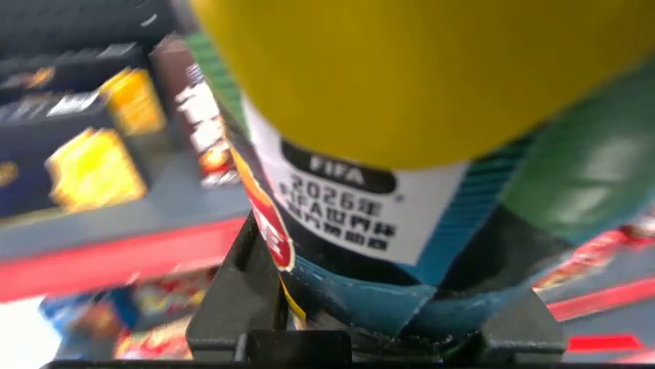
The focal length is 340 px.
So which is further, the surface at (123, 71) or the surface at (151, 310)?

It would be the surface at (151, 310).

What's the range from the camera to the surface at (225, 234)? Answer in centimetres.

Depth: 32.4 cm.

Estimate how far from the lens the surface at (224, 318) is. Answer in centimetres.

Close to 7.3 cm.

Estimate how far from the lens the surface at (87, 39) is. Answer in centimetres.

Somewhere near 44.5 cm.

